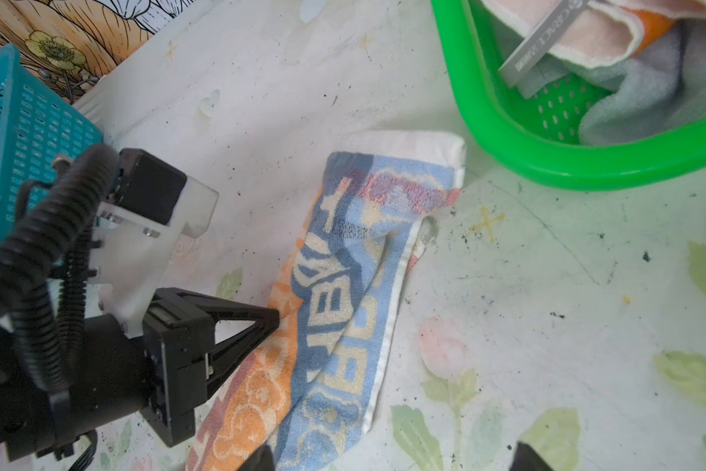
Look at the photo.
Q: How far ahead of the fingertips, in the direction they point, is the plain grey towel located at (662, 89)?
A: Around 13.4 cm forward.
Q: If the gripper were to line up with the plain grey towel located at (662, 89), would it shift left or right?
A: Hmm, right.
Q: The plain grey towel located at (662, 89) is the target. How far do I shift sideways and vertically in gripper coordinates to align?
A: Move 14.7 cm right and 9.5 cm up.
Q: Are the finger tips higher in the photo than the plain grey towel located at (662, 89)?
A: No.
